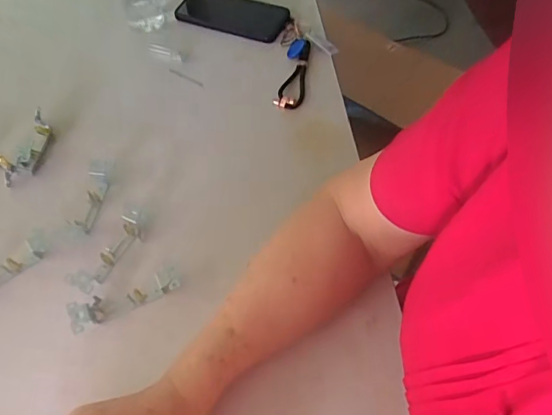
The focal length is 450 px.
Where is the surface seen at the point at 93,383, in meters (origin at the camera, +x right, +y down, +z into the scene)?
(-0.168, 0.161, 0.414)

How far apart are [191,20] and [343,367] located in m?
0.538

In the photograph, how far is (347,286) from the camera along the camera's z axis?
0.424m

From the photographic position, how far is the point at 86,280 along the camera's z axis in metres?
0.440

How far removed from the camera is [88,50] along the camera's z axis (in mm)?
603

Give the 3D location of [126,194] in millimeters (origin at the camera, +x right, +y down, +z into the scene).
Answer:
(-178, -15, 534)

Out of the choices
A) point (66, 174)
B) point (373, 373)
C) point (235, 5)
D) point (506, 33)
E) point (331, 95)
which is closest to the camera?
point (373, 373)

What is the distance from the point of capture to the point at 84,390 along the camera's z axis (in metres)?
0.410

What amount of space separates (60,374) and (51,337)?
0.039m

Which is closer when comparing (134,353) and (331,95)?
(134,353)

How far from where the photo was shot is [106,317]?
442mm

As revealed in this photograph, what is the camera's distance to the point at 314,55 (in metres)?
0.644

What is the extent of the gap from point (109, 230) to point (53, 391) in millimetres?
164

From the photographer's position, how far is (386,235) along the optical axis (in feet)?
1.323

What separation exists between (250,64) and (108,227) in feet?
0.968

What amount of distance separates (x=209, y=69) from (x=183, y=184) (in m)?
0.183

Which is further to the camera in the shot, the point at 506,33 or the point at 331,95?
the point at 506,33

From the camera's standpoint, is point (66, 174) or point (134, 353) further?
point (66, 174)

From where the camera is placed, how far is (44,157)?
556 mm

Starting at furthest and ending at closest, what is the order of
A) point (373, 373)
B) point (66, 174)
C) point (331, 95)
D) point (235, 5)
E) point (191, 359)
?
point (235, 5), point (331, 95), point (66, 174), point (373, 373), point (191, 359)

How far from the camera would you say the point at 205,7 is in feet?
2.293

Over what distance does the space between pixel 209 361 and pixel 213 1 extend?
1.889 ft

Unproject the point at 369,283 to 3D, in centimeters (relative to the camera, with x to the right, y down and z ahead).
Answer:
(9.0, 7.3, 43.5)
